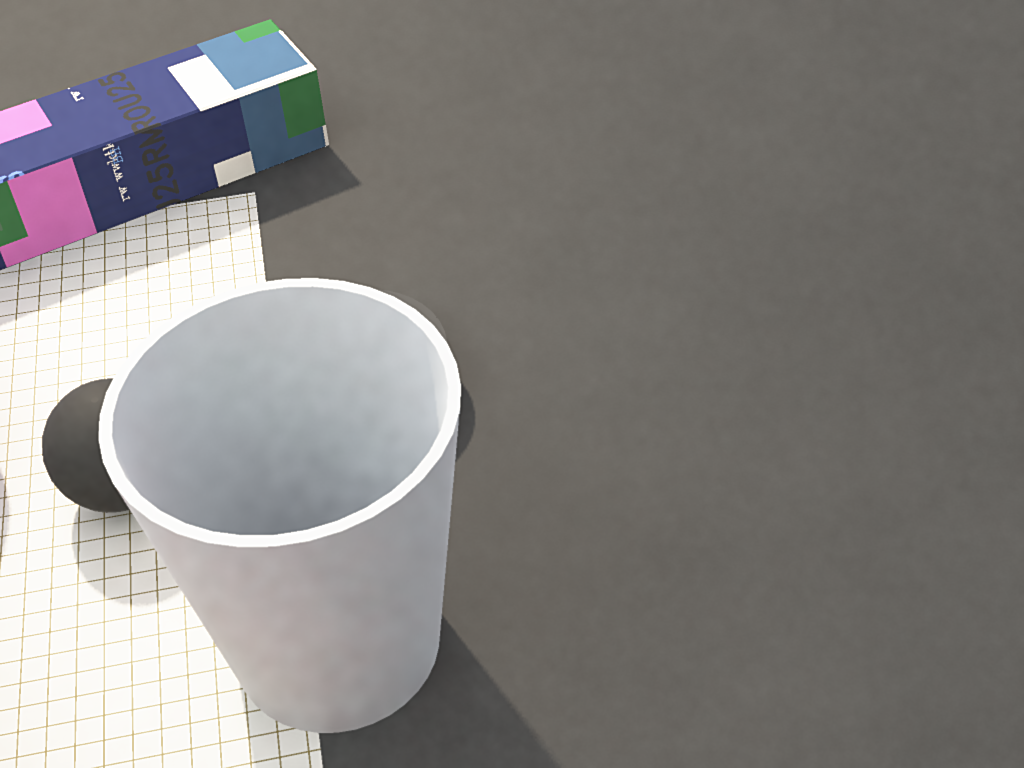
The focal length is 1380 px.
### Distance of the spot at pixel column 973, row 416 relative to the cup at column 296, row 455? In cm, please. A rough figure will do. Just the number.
23

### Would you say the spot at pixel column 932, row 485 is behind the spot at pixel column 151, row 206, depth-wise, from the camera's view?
Nope.

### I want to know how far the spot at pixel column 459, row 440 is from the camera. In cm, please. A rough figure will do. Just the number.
46

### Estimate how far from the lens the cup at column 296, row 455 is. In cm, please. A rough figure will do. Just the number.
40

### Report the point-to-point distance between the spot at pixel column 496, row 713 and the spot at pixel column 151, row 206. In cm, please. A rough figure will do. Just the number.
27

